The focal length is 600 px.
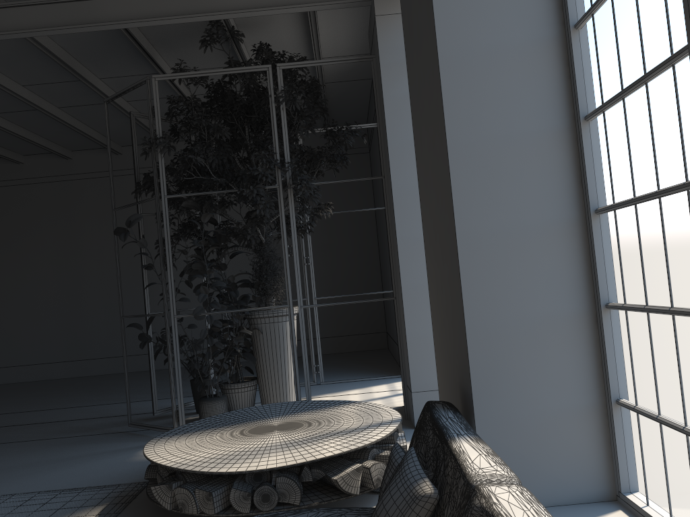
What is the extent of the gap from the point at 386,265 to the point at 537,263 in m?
7.27

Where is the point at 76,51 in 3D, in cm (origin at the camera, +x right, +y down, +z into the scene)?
(-318, -245, 708)

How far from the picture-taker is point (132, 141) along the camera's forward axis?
21.6ft

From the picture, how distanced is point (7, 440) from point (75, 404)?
190 centimetres

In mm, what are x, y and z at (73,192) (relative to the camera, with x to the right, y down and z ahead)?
(-5205, -1261, 11467)

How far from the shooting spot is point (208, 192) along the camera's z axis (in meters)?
5.57

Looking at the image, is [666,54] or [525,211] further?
[525,211]

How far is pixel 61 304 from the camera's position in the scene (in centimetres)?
1138

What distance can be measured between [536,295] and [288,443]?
1.85 m

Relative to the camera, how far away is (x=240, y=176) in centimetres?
669

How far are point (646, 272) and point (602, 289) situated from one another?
13.0 inches

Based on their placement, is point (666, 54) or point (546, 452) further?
point (546, 452)

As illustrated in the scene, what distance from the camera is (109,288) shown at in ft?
37.4

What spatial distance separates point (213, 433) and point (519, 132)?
9.16ft

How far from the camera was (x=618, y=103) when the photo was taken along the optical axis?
2151 mm

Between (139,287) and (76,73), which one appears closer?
(76,73)

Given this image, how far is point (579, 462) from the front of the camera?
7.88ft

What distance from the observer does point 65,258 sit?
11418 mm

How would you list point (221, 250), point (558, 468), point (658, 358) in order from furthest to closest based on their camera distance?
point (221, 250) → point (558, 468) → point (658, 358)

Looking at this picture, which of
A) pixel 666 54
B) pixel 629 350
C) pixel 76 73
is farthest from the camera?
pixel 76 73

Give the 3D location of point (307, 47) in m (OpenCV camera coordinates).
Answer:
(-0.47, -2.68, 7.59)

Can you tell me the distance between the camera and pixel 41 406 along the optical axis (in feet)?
26.8

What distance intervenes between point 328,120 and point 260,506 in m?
8.22
